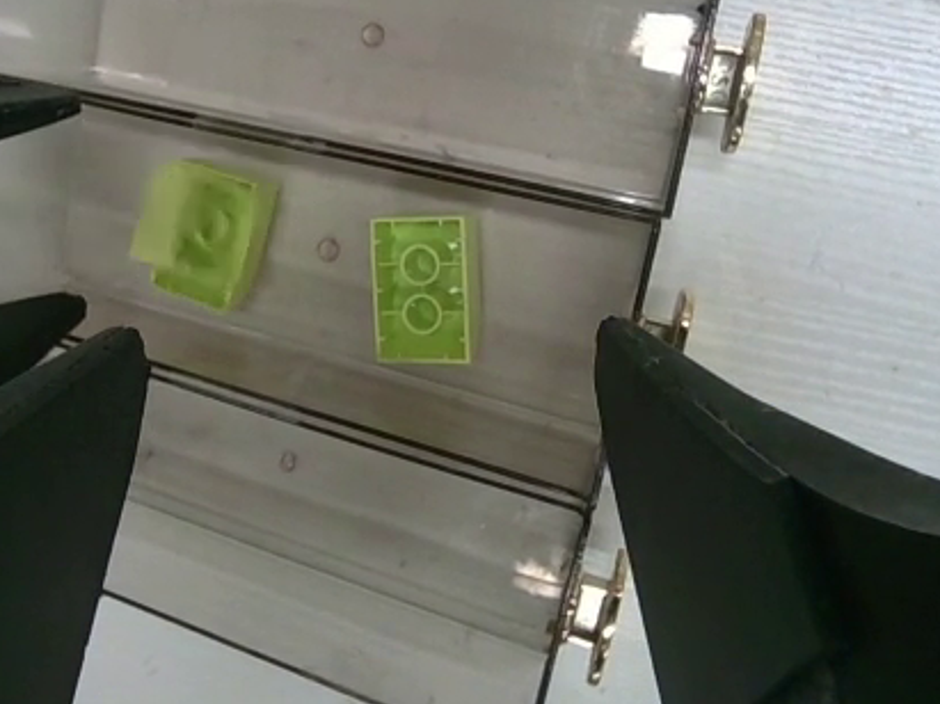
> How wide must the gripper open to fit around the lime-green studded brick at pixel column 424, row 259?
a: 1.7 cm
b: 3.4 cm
b
